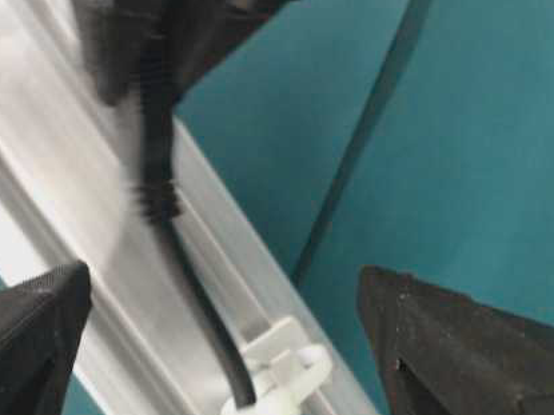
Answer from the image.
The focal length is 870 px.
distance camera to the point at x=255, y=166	263 mm
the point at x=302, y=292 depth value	271 mm
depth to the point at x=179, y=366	242 mm
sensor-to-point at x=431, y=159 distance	279 mm
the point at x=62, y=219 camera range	230 mm
